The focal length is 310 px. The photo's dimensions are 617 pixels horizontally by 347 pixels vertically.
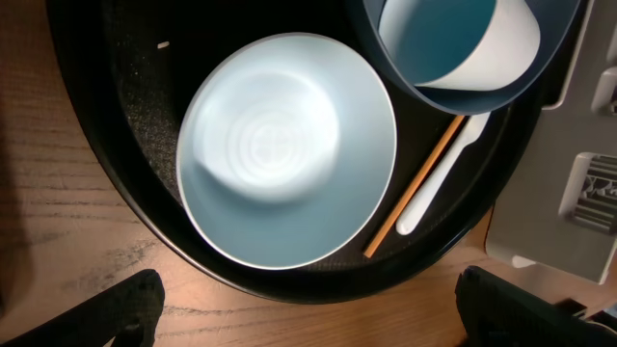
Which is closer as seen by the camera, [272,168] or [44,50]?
[44,50]

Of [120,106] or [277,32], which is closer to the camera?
[120,106]

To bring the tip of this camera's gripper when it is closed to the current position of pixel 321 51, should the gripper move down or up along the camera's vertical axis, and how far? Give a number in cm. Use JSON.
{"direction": "up", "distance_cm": 9.4}

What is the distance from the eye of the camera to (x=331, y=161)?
21.3cm

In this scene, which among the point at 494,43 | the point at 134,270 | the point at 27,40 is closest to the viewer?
the point at 27,40

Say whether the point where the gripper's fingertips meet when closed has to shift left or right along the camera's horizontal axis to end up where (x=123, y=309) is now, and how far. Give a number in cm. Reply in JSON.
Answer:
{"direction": "left", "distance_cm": 4.4}

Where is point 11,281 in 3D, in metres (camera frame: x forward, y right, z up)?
(0.157, -0.151, -0.054)

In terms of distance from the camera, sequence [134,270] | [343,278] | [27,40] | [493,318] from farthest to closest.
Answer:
1. [343,278]
2. [134,270]
3. [27,40]
4. [493,318]

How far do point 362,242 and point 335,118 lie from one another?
10.9 cm

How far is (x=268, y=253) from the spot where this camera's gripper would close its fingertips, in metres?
0.080

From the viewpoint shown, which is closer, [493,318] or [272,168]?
[493,318]

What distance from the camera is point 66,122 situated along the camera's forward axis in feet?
0.490

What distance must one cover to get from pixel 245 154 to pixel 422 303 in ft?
0.837

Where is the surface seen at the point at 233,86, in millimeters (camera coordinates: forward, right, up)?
(171, -42, 48)

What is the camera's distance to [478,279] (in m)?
0.085

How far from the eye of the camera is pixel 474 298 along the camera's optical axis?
0.281 feet

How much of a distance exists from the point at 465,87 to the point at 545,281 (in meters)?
0.415

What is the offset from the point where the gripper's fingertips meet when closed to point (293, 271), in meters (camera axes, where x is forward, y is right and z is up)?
(0.134, -0.012, -0.037)

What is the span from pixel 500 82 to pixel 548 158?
0.460 ft

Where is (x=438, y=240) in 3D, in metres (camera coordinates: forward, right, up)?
(0.286, 0.117, -0.061)

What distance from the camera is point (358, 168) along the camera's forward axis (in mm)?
199

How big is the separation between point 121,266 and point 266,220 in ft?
0.284

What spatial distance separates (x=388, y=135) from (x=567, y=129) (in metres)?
0.209

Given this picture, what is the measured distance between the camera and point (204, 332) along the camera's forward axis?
8.50 inches

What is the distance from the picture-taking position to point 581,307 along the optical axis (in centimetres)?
51.7

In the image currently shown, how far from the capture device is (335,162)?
0.213 m

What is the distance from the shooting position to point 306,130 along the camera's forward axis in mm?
201
